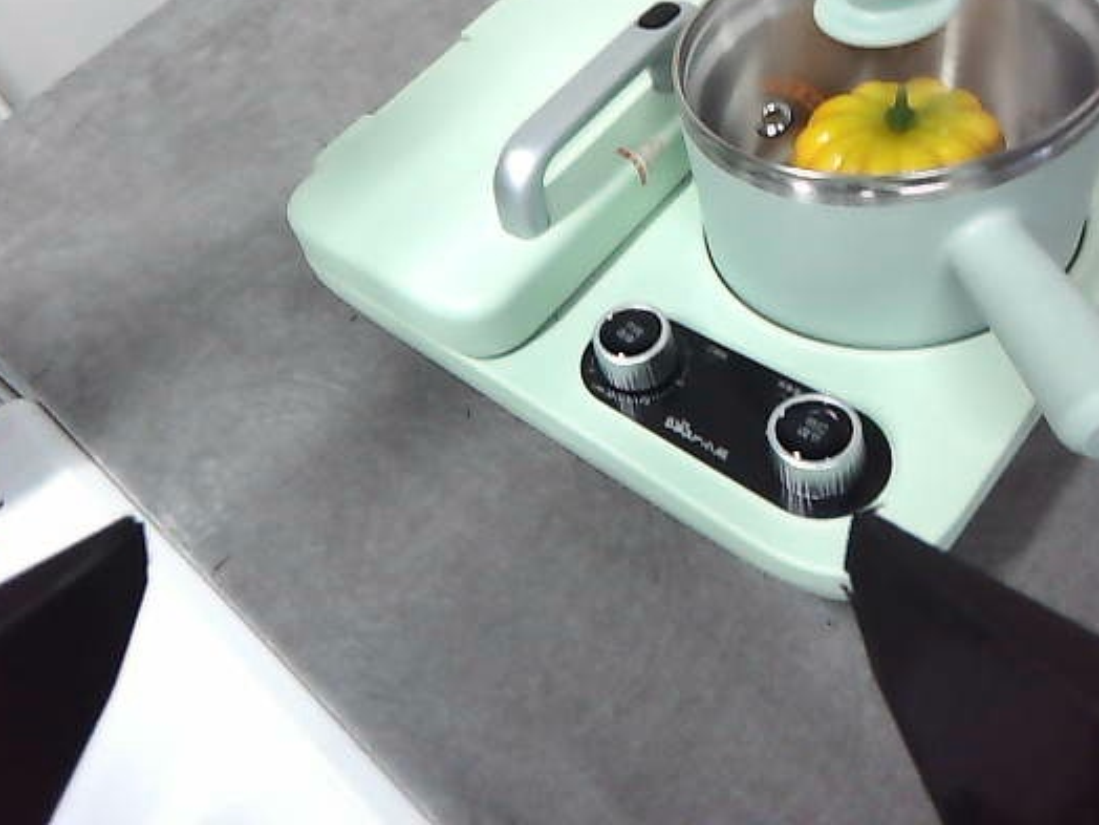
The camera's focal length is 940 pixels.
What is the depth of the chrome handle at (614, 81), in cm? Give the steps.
Physical size ≈ 13.1 cm
Edge pixels: (500, 216), (681, 4)
Apparent size = √((681 - 500)² + (216 - 4)²) = 279 px
Distance = focal length × physical size / apparent size = 940 × 13.1 / 279 = 44.1 cm
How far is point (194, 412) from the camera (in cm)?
54.3
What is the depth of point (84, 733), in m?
0.11
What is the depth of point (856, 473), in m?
0.34
